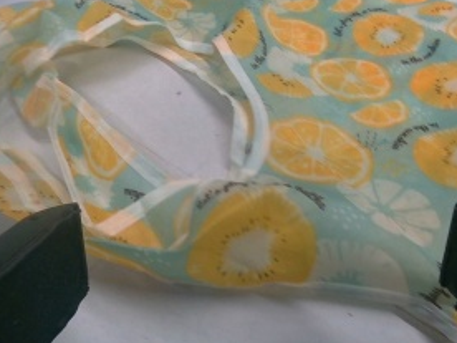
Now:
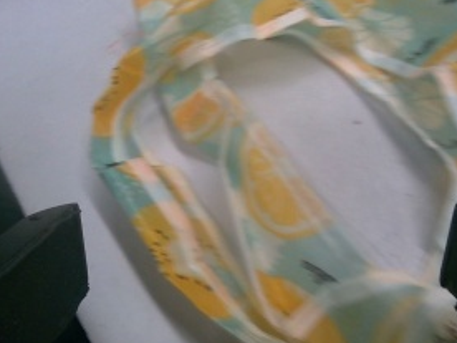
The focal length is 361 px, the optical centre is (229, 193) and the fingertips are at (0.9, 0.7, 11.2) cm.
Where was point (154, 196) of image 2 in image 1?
out of view
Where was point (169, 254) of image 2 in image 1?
[5, 197]
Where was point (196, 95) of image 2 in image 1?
[33, 89]
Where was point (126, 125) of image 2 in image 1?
out of view
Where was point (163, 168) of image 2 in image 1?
[13, 151]
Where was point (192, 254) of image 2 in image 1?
[29, 198]
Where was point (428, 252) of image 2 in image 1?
[228, 169]
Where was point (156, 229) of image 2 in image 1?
out of view
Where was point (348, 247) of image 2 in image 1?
[151, 168]
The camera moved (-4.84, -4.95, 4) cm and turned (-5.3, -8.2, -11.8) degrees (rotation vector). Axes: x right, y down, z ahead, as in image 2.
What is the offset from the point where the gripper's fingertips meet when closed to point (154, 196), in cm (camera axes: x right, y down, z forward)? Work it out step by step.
Same point in image 1: out of view, so can't triangulate
Depth ≈ 13.3 cm
Right of the camera = (x − centre x) × depth ÷ focal length = (154 − 229) × 13.3 ÷ 361 = -2.8 cm
Down from the camera = (y − centre y) × depth ÷ focal length = (196 − 193) × 13.3 ÷ 361 = 0.1 cm
Offset = (right, down, depth) − fingertips = (-2.8, 0.1, 13.3) − (0.9, 0.7, 11.2) = (-3.7, -0.6, 2.1) cm
Between the fingers? no
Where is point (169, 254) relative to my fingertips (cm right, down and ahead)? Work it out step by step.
Same point in image 1: (5, 197)
Lens distortion: small
Corrected for the turn = (5, 197) rotated by (5.3, 8.2, 11.8) degrees = (76, 127)
Disparity in y = 127 − 254 = -127 px
Pixels from centre = 127 − 193 = -66 px
Depth = (focal length × move down − pixels from centre × move ahead) ÷ disparity = (361 × (-4.95) − (-66) × 4) ÷ (-127) = (-1786.95 − (-264)) ÷ (-127) = -1522.95 ÷ (-127) = 12.0 cm
Right of the camera = (x − centre x) × depth ÷ focal length = (169 − 229) × 12.0 ÷ 361 = -2.0 cm
Down from the camera = (y − centre y) × depth ÷ focal length = (254 − 193) × 12.0 ÷ 361 = 2.0 cm
Offset = (right, down, depth) − fingertips = (-2.0, 2.0, 12.0) − (0.9, 0.7, 11.2) = (-2.9, 1.3, 0.8) cm
Between the fingers? maybe
